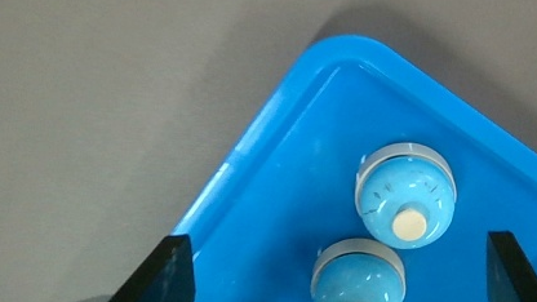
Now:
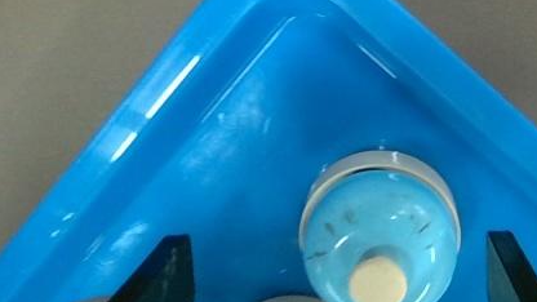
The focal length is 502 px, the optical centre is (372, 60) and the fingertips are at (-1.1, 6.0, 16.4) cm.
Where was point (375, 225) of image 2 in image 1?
[404, 191]
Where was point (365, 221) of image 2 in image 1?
[398, 189]
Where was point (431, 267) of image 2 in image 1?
[440, 212]
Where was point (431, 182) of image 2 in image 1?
[435, 160]
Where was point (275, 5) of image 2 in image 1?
[330, 67]
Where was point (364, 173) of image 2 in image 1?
[393, 159]
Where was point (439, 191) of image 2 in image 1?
[440, 164]
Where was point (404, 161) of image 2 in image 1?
[417, 149]
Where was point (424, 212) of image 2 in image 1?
[432, 179]
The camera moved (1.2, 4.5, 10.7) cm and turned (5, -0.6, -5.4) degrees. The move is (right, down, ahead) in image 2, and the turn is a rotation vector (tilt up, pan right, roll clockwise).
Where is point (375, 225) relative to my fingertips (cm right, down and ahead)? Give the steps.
In image 1: (404, 191)
Lens distortion: small
Without the rotation = (404, 191) rotated by (-5, 0.6, 5.4) degrees = (395, 242)
Disparity in x = 395 - 375 = 20 px
Pixels from centre = 395 - 372 = 23 px
Depth = (focal length × move right - pixels from centre × move ahead) / disparity = (502 × 1.2 - 23 × 10.7) / 20 = (602.4 - 246.1) / 20 = 356.3 / 20 = 17.8 cm
Right of the camera = (x - centre x) × depth / focal length = (375 - 372) × 17.8 / 502 = 0.1 cm
Down from the camera = (y - centre y) × depth / focal length = (225 - 60) × 17.8 / 502 = 5.9 cm
Offset = (right, down, depth) - fingertips = (0.1, 5.9, 17.8) - (-1.1, 6.0, 16.4) = (1.2, -0.1, 1.4) cm
Would closing now pinch that exact spot? maybe
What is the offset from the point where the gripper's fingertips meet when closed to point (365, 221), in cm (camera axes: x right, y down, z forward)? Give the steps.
In image 1: (398, 189)
Lens distortion: small
Without the rotation = (398, 189) rotated by (-5, 0.6, 5.4) degrees = (389, 239)
Disparity in x = 389 - 365 = 24 px
Pixels from centre = 389 - 372 = 17 px
Depth = (focal length × move right - pixels from centre × move ahead) / disparity = (502 × 1.2 - 17 × 10.7) / 24 = (602.4 - 181.9) / 24 = 420.5 / 24 = 17.5 cm
Right of the camera = (x - centre x) × depth / focal length = (365 - 372) × 17.5 / 502 = -0.2 cm
Down from the camera = (y - centre y) × depth / focal length = (221 - 60) × 17.5 / 502 = 5.6 cm
Offset = (right, down, depth) - fingertips = (-0.2, 5.6, 17.5) - (-1.1, 6.0, 16.4) = (0.9, -0.4, 1.1) cm
Would closing now pinch that exact spot? maybe
